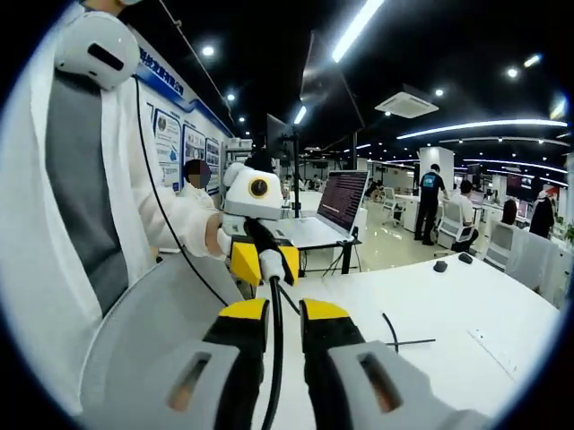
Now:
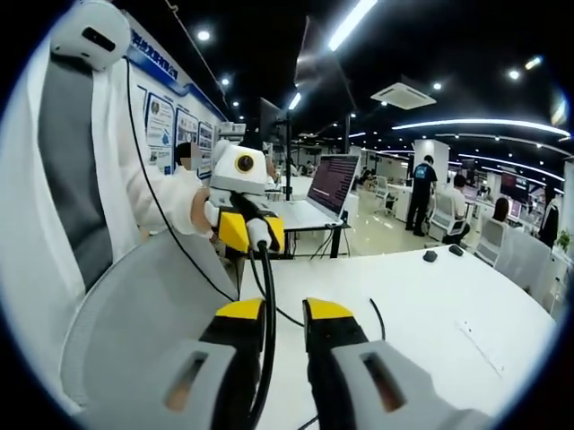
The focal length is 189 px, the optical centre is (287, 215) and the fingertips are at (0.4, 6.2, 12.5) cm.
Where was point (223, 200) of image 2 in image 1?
[237, 227]
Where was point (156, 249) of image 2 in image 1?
[170, 273]
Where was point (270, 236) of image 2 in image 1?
[284, 269]
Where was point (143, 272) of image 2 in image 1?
[158, 295]
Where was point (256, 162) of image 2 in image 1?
[270, 186]
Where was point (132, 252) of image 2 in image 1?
[147, 275]
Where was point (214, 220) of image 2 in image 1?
[227, 250]
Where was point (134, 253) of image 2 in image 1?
[148, 277]
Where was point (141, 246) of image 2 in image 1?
[155, 270]
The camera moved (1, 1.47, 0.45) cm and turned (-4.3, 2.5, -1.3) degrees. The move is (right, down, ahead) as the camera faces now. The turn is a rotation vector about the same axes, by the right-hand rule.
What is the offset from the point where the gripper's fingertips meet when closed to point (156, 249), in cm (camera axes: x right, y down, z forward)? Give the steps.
In image 1: (170, 273)
Lens distortion: too large to triangulate
Depth: about 26.6 cm
Right of the camera: about -22.5 cm
Down from the camera: about 5.9 cm
Offset = (right, down, depth) - fingertips = (-22.5, 5.9, 26.6) - (0.4, 6.2, 12.5) = (-22.9, -0.3, 14.1) cm
Between the fingers? no
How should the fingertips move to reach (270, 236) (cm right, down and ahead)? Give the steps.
In image 1: (284, 269)
Lens distortion: too large to triangulate
Depth: about 19.6 cm
Right of the camera = (x - centre x) * depth / focal length = (270 - 287) * 19.6 / 189 = -1.8 cm
Down from the camera = (y - centre y) * depth / focal length = (236 - 215) * 19.6 / 189 = 2.2 cm
Offset = (right, down, depth) - fingertips = (-1.8, 2.2, 19.6) - (0.4, 6.2, 12.5) = (-2.2, -4.0, 7.1) cm
Between the fingers? no
